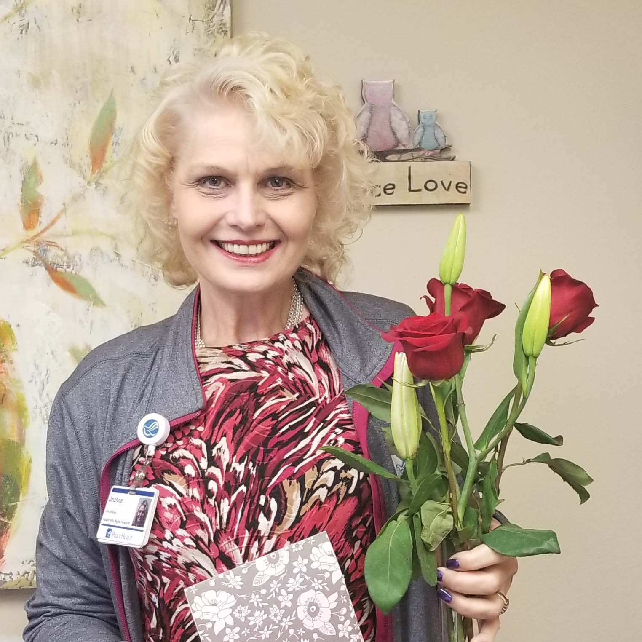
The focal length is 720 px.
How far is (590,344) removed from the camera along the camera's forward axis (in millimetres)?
1715

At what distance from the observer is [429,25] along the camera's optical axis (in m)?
1.68

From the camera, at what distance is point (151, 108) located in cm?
115

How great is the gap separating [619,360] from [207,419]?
3.65 feet

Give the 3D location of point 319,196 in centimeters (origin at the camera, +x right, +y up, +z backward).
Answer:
(0, 20, -114)

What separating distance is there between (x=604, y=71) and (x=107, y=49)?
1144 millimetres

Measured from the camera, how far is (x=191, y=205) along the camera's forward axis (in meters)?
1.00

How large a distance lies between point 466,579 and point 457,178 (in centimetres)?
109

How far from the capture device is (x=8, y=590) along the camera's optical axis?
5.49ft

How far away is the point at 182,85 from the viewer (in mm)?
1049

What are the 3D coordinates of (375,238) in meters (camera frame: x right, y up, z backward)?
(0.13, 0.20, -1.72)

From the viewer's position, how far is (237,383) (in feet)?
3.48

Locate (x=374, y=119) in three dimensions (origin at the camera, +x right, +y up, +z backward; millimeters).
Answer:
(124, 464, -1658)

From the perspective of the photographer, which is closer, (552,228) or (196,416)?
(196,416)

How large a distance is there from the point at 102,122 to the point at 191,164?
74cm

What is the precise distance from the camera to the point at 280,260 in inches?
39.7

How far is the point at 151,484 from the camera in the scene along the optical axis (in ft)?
3.33

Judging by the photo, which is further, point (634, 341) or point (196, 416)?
point (634, 341)

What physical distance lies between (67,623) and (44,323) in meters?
0.80

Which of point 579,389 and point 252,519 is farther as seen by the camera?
point 579,389

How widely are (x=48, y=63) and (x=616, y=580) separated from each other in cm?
179
